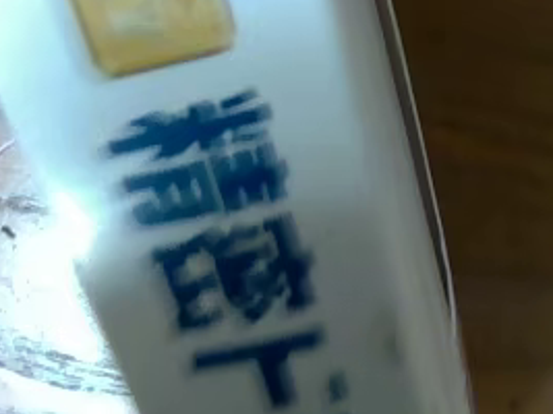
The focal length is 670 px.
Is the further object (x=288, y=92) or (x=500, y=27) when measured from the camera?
(x=500, y=27)

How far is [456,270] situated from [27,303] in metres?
0.083

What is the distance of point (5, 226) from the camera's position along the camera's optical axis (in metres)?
0.134

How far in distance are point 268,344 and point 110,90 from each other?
2.2 cm

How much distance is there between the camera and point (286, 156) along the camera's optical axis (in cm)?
4.9

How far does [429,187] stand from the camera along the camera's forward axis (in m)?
0.114

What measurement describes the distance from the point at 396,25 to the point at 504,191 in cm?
3.4

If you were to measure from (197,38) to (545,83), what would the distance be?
0.078 metres

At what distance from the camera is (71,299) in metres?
0.137

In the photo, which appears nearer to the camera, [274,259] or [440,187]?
[274,259]

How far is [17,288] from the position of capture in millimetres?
138

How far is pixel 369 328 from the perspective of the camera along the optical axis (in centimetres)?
5.2

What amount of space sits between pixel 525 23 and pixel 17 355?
0.116 metres

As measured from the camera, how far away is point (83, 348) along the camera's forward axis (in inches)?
5.54

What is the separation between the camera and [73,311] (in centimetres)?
13.8

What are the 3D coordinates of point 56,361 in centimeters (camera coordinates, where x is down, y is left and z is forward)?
(3.1, 4.3, 14.3)

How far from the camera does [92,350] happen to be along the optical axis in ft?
0.462

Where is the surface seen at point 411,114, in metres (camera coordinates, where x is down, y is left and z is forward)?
(-0.015, -0.023, 0.111)

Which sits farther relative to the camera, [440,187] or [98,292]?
[440,187]

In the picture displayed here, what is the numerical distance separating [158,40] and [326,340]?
0.025 m

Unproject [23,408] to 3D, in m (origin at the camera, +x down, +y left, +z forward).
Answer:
(0.042, 0.052, 0.149)
